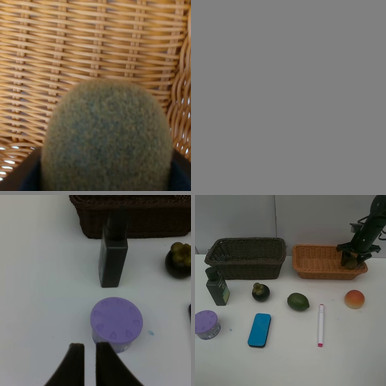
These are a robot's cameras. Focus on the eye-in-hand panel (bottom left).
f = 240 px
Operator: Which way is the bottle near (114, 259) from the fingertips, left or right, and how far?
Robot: 4.7 centimetres to the right, more or less.
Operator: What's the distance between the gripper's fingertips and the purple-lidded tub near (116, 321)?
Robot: approx 22.9 centimetres
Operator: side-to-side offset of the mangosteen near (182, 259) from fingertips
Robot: About 17.3 centimetres to the right, I think.
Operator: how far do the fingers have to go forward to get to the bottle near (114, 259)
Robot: About 27.2 centimetres along the axis.
